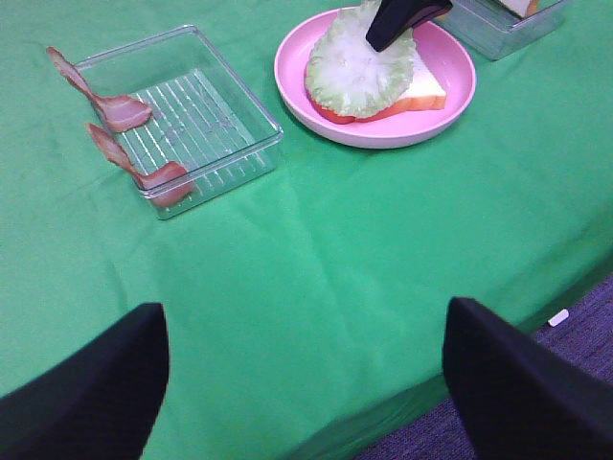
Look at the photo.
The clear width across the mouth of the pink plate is 20.1cm.
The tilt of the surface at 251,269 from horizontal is 0 deg.
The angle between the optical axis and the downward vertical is 33 deg.
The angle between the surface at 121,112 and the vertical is 78 deg.
